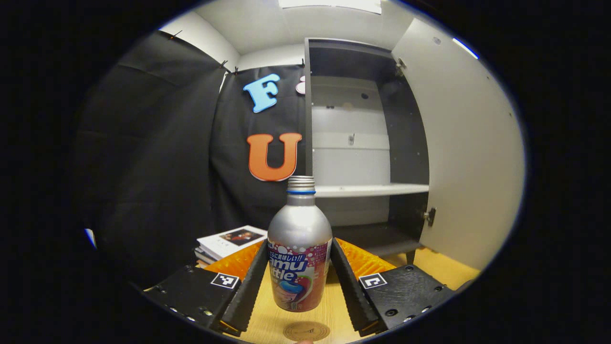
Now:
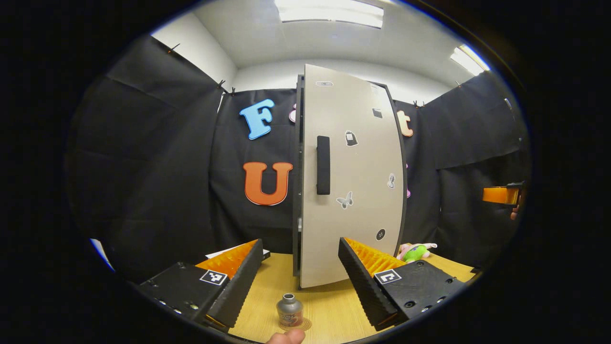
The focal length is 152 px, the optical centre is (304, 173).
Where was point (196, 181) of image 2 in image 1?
[195, 157]
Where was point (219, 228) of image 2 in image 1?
[220, 209]
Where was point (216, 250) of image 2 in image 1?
[216, 232]
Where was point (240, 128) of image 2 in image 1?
[244, 102]
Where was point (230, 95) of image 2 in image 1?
[233, 74]
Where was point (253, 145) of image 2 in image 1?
[258, 118]
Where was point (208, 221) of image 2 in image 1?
[209, 202]
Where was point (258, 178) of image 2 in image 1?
[263, 151]
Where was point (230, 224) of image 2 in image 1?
[232, 204]
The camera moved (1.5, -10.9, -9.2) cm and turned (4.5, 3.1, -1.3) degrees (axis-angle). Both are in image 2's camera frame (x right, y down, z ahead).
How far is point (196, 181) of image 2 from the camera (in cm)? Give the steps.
Match in image 1: (195, 157)
Lens distortion: too large to triangulate
Depth ~ 73.2 cm
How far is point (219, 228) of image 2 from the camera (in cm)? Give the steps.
Match in image 1: (220, 209)
Lens distortion: too large to triangulate
Depth ~ 81.5 cm
